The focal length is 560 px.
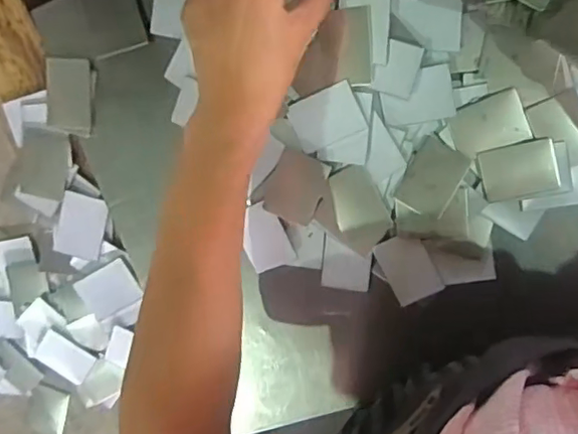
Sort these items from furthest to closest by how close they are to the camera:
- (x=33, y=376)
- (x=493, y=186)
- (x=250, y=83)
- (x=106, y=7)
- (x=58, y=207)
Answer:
(x=33, y=376) > (x=58, y=207) > (x=106, y=7) > (x=493, y=186) > (x=250, y=83)

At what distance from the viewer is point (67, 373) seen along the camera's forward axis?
1.768ft

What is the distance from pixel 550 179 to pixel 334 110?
14.9 centimetres

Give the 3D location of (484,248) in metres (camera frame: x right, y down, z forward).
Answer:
(0.134, 0.021, 0.371)

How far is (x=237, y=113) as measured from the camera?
1.032ft

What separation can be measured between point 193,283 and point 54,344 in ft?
0.865

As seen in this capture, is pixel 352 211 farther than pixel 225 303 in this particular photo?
Yes

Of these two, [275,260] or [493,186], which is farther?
[275,260]

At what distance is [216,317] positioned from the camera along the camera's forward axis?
1.063ft

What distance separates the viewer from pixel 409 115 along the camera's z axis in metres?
0.355

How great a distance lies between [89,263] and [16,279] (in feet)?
0.377

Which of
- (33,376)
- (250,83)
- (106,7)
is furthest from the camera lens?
(33,376)

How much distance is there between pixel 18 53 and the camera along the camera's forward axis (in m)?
0.448

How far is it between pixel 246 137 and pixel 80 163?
183mm

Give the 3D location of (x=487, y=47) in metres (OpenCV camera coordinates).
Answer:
(0.126, -0.107, 0.337)

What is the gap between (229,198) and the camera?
321mm

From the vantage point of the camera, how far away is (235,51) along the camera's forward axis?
0.311 metres

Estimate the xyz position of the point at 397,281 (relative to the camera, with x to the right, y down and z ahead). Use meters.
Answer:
(0.077, 0.045, 0.390)

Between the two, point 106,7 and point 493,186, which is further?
point 106,7

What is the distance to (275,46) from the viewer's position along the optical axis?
317 millimetres

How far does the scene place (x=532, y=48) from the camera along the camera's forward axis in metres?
0.328

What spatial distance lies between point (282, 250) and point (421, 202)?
10.5 cm

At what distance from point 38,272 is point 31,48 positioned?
19.1 cm
